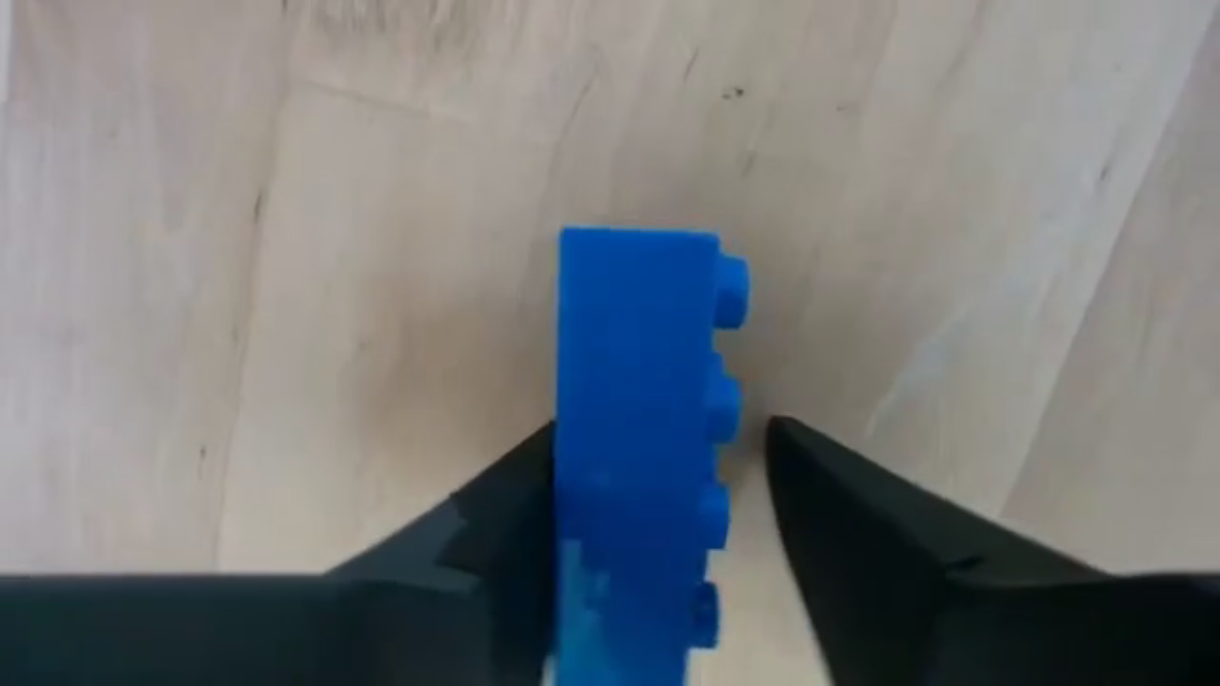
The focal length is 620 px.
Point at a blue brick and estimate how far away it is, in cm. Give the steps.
Position in the image: (639, 439)
Edges: (553, 455), (715, 460)
Apparent span = √((715 - 553)² + (460 - 455)²) = 162 px
Actual span ≈ 2.1 cm
Depth = focal length · actual span / apparent span = 620 · 2.1 / 162 = 8.0 cm
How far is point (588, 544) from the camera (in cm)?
8.1
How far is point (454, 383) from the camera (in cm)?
10.8
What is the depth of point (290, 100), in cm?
10.0
